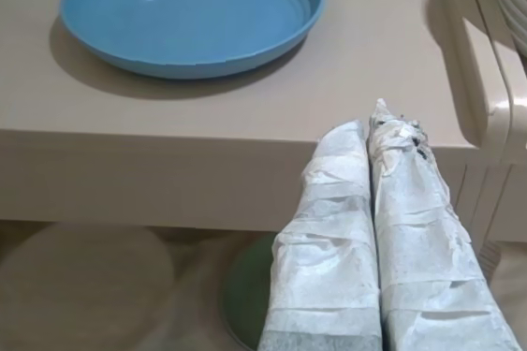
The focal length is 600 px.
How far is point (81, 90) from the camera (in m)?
0.400
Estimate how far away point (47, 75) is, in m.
0.410
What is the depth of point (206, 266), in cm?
78.5
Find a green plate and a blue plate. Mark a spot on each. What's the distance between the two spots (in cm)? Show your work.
Green plate: pixel (246, 281), depth ≈ 76.1 cm
Blue plate: pixel (188, 7), depth ≈ 47.2 cm
Difference across the image ≈ 26.9 cm
Depth difference = 76.1 - 47.2 = 28.9 cm
Straight-line distance = √(difference across the image² + depth difference²) = √(26.9² + 28.9²) = 39.5 cm
